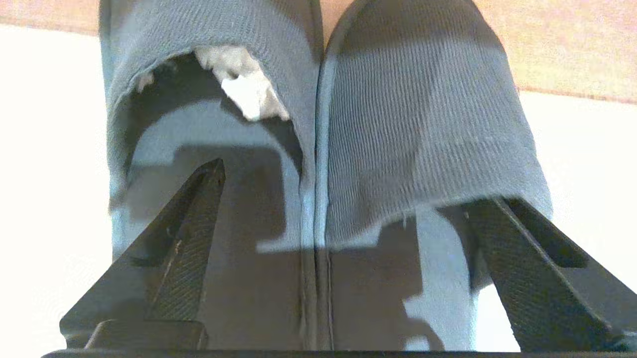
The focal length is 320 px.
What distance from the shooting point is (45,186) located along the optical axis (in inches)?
5.05

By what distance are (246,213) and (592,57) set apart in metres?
0.268

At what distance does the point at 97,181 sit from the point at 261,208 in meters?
0.071

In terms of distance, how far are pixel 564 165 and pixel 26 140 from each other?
11.04 inches

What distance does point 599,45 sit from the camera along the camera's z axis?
0.760 ft

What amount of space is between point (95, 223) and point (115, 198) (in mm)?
16

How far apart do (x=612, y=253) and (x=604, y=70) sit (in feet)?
0.430

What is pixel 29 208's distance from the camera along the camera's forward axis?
0.126m

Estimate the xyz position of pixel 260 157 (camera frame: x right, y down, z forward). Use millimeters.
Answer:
(-24, -9, 129)

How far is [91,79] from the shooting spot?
0.458 feet

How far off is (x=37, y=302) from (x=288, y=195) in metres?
0.104

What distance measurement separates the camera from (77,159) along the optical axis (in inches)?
5.21

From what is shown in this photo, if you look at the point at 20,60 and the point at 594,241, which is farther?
the point at 594,241

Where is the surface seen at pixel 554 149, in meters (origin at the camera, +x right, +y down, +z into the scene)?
(0.147, -0.019, 0.199)

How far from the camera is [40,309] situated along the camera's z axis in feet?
0.400

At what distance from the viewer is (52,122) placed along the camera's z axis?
13.2cm

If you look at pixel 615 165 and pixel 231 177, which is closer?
pixel 231 177

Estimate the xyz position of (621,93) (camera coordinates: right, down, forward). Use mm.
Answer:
(216, -62, 227)

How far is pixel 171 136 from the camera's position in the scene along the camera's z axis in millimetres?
126

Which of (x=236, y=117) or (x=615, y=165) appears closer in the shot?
(x=236, y=117)

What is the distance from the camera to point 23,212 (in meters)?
0.125
